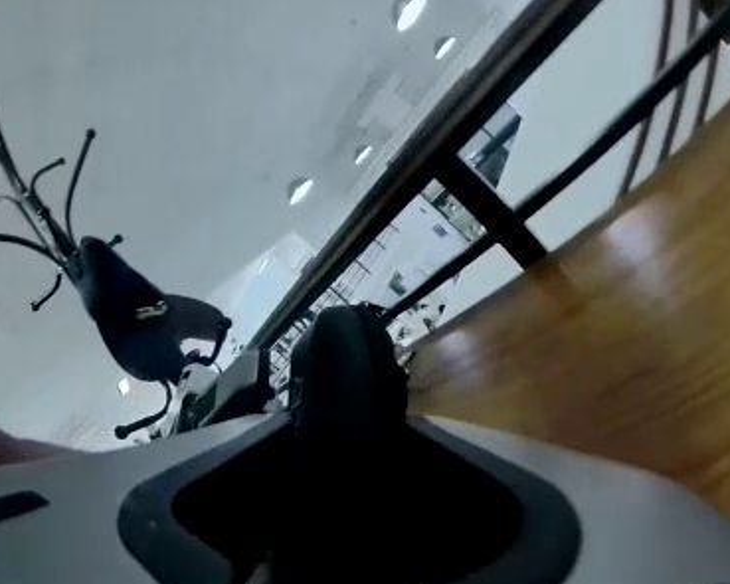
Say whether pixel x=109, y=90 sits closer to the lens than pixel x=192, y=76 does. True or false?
True
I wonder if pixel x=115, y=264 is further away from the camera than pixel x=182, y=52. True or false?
False
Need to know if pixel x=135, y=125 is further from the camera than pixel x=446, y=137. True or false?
True
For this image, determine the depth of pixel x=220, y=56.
256 centimeters
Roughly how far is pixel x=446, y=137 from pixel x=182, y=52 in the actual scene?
337 centimeters
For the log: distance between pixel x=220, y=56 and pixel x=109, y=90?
132 centimeters
